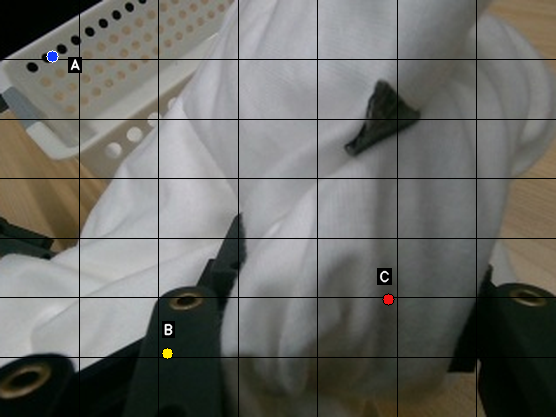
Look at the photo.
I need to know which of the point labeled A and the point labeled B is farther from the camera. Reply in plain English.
Probably the point labeled A.
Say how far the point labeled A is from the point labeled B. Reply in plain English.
That's roughly 0.391 metres.
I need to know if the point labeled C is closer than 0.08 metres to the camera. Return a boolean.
True
